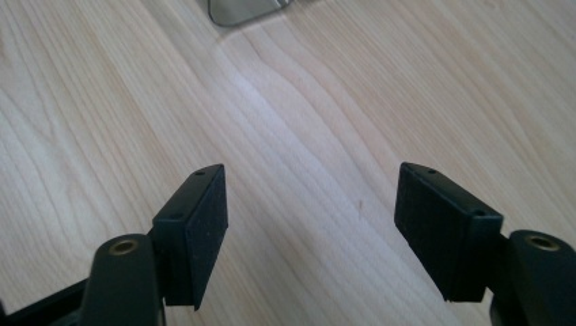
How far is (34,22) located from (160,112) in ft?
0.255

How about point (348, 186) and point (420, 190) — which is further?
point (348, 186)

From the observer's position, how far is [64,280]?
114mm

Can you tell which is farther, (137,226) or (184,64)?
(184,64)

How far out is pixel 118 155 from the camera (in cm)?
13.3

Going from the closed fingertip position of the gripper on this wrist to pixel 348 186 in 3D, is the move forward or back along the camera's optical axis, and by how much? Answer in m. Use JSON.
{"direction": "forward", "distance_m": 0.041}

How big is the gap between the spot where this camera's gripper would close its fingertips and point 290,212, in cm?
3.6

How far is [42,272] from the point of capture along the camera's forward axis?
113 mm

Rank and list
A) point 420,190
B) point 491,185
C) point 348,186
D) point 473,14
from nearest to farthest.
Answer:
point 420,190, point 348,186, point 491,185, point 473,14

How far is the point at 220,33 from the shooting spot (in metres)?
0.166

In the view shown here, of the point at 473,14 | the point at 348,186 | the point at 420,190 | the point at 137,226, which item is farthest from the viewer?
the point at 473,14

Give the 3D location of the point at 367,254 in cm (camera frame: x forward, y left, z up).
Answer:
(14.5, -3.9, -4.5)

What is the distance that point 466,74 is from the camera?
20.0 cm

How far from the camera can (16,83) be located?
133 mm

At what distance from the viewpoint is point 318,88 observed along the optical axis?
16.9cm

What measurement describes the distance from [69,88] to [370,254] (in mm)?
163

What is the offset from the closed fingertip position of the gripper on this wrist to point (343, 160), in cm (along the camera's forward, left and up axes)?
(4.5, -2.1, 0.7)

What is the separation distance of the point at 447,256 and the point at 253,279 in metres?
0.084

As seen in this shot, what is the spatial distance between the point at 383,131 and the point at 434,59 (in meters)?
0.073

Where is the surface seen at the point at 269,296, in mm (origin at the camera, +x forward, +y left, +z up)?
(129, 8, -59)

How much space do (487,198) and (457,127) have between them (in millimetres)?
46

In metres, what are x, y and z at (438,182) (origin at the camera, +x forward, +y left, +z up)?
(0.081, -0.042, -0.006)

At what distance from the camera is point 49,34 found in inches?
5.69

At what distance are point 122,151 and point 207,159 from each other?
3.7cm

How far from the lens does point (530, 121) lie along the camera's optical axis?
19.9 centimetres

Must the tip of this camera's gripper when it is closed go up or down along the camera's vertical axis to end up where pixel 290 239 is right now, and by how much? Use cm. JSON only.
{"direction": "down", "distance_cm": 3.0}

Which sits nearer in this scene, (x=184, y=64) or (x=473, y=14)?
(x=184, y=64)
